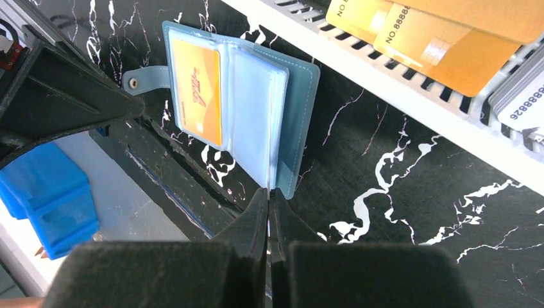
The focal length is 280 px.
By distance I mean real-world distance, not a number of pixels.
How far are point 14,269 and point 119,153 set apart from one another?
1994 mm

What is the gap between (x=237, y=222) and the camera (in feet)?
0.315

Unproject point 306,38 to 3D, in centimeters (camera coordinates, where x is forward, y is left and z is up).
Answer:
(13.5, -1.7, 5.8)

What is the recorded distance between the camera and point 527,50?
0.382 feet

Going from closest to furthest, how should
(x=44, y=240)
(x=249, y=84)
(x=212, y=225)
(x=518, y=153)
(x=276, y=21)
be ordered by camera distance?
(x=518, y=153)
(x=276, y=21)
(x=249, y=84)
(x=212, y=225)
(x=44, y=240)

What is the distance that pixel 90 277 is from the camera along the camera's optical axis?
31 millimetres

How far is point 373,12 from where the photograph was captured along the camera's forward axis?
13.5 centimetres

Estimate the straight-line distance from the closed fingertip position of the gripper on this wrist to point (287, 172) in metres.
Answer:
0.060

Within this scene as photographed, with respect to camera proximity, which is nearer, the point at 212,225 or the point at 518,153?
the point at 518,153

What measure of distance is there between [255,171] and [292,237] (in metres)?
0.147

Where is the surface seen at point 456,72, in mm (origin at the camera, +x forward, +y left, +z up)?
(126, -84, 39)

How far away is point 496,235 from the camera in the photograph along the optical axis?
0.540 feet

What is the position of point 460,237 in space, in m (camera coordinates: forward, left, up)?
(0.178, -0.121, -0.052)

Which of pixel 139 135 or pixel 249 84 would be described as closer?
pixel 249 84

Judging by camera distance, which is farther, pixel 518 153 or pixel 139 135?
pixel 139 135

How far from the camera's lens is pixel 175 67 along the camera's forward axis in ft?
0.804

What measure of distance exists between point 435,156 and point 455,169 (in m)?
0.013

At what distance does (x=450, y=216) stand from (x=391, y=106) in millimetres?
81

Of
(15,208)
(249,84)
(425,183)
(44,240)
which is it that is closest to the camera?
(425,183)

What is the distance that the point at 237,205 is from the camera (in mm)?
309

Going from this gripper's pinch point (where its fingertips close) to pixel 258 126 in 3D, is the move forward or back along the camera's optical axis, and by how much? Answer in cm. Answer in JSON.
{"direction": "forward", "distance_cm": 5.2}

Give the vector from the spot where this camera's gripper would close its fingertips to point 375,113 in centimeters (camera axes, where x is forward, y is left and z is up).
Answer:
(2.5, -6.7, 4.6)

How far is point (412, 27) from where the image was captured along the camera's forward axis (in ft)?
0.420

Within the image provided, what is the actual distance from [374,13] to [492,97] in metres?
0.069

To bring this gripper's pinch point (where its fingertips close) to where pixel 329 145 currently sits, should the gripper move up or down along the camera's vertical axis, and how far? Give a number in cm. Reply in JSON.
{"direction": "up", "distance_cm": 2.7}

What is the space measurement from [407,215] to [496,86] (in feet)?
0.320

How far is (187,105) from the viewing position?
259mm
